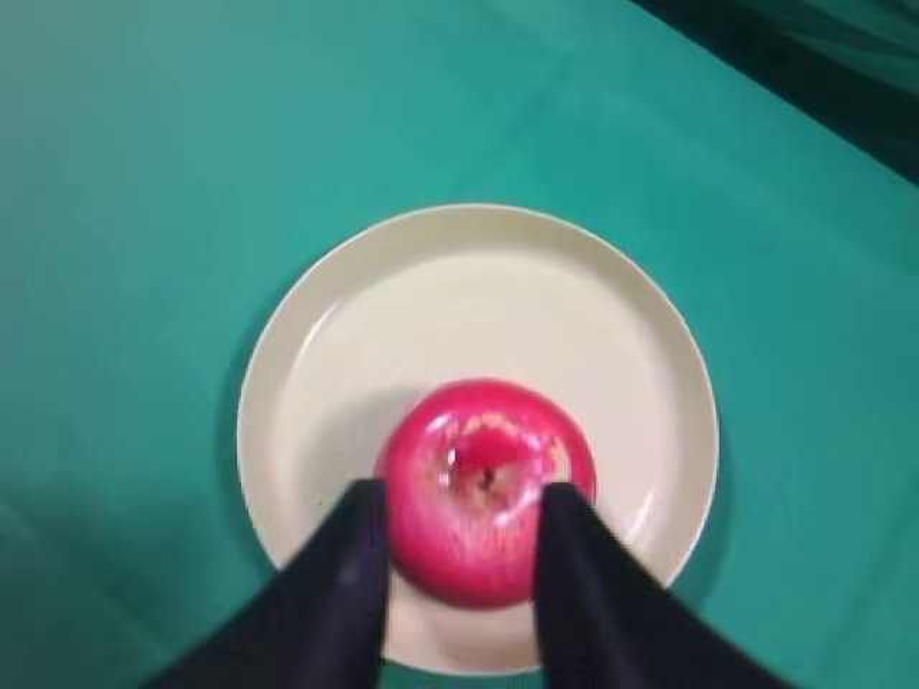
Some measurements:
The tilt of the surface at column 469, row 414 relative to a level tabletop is 11°.
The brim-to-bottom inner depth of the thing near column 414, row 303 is 1.5 cm.
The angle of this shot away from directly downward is 15°.
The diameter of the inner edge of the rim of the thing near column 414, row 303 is 17.4 cm.
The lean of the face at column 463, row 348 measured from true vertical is 89°.
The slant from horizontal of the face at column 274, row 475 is 39°.
